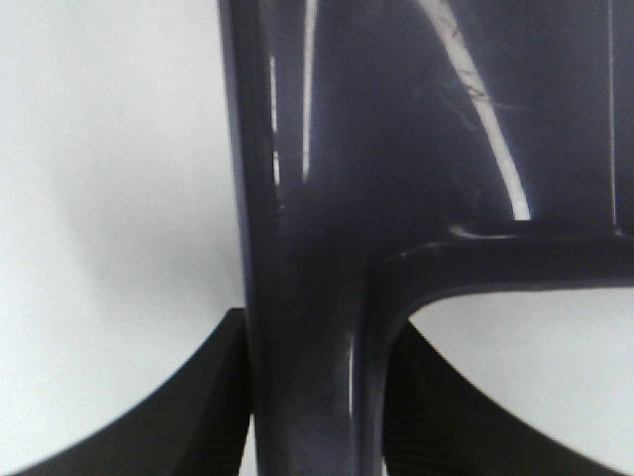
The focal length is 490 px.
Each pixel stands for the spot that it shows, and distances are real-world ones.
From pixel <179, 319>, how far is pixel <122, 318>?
Around 1.7 cm.
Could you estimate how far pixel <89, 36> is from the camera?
Its depth is about 11.8 cm.
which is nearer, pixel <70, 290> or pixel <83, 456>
Pixel <83, 456> is closest.
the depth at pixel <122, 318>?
14.0 cm, roughly.
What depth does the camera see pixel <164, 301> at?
The camera is 13.8 cm from pixel <164, 301>.
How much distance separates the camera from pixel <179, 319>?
Approximately 13.9 cm.
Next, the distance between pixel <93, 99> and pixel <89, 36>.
Around 1.5 cm, point to point.
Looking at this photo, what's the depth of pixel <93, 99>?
The depth is 12.3 cm.
